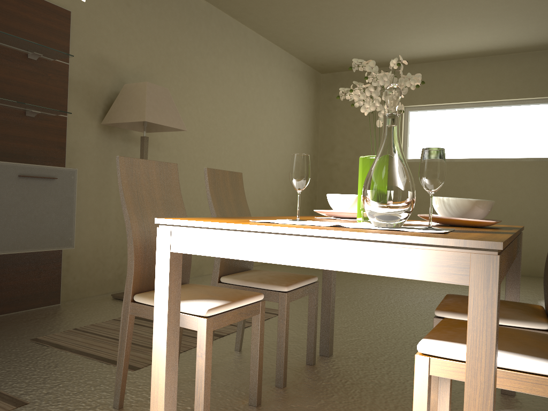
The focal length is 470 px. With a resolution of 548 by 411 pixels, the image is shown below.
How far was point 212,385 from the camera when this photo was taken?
7.19ft

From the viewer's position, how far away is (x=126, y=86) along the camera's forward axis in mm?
3926

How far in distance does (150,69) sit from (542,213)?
5.22 m

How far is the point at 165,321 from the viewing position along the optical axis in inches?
58.6

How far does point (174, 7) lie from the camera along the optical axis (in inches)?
185

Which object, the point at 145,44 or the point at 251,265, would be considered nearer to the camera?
the point at 251,265

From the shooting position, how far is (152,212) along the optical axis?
200cm

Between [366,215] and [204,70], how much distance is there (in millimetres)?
3893

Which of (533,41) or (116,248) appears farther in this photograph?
(533,41)

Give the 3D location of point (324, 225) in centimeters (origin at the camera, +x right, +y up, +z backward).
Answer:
(15, -6, -143)

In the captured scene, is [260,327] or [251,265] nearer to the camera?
[260,327]

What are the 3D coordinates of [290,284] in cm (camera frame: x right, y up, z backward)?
(8, -37, -224)

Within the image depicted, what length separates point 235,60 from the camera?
5659 millimetres

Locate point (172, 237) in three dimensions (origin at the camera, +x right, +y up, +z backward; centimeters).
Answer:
(-32, -10, -148)

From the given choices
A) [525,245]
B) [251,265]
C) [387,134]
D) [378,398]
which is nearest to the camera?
[387,134]

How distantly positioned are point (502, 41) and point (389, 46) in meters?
1.39

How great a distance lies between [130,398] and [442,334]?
133 cm

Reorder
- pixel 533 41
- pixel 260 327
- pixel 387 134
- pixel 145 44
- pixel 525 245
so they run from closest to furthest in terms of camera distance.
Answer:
pixel 387 134 < pixel 260 327 < pixel 145 44 < pixel 533 41 < pixel 525 245

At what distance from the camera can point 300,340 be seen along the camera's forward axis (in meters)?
2.97

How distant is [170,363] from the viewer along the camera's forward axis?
1.51m

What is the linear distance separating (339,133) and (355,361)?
5480mm

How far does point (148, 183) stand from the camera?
2.03 metres

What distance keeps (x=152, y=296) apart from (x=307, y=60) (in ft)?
19.5
